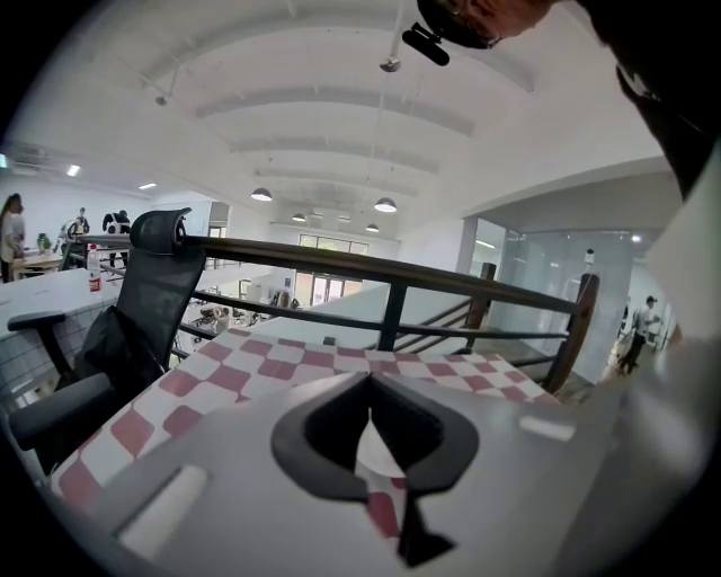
distance from the spot at <316, 298> to the checked table seen at <259, 361>	510 cm
the spot at <457, 248> distance to camera	296 cm
estimated 3D distance, the spot at <507, 187> to the spot at <438, 331>	227 cm
depth reading for the checked table seen at <259, 361>	36 cm
